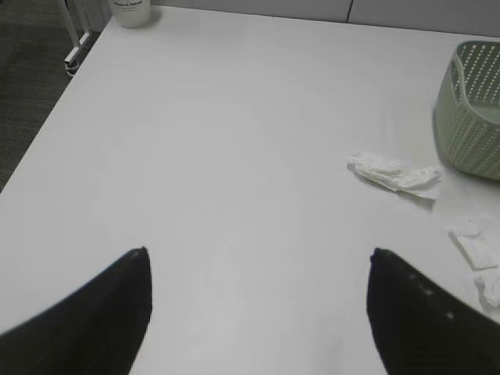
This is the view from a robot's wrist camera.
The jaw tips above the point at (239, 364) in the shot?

yes

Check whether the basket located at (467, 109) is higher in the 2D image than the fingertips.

yes

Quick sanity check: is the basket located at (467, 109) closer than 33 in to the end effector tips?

yes

